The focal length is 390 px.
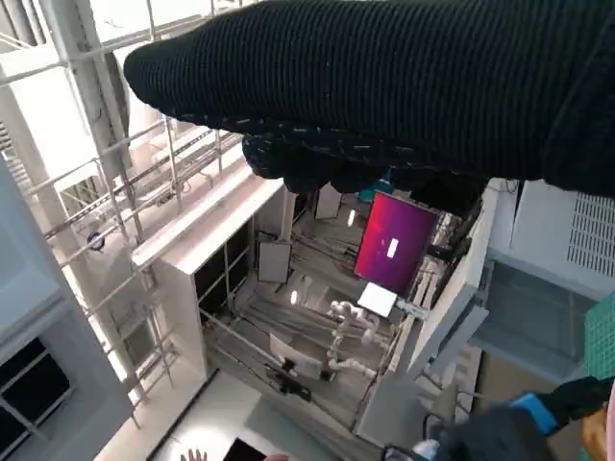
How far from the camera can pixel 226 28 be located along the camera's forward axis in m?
0.067

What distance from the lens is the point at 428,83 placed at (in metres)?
0.055

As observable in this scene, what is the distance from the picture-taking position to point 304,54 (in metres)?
0.060

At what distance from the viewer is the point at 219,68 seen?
68 millimetres

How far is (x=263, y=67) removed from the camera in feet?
0.210

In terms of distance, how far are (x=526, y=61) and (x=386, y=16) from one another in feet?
0.067

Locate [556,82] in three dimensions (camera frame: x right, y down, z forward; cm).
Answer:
(3.2, -1.9, 4.8)

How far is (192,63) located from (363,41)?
32 mm

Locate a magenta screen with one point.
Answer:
[393, 241]

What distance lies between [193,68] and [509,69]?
0.170 feet

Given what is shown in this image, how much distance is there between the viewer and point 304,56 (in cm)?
6.1

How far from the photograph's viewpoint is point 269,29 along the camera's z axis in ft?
0.206

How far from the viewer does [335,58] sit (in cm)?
5.9

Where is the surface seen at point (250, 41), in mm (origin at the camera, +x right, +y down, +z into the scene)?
(-9, -31, 64)
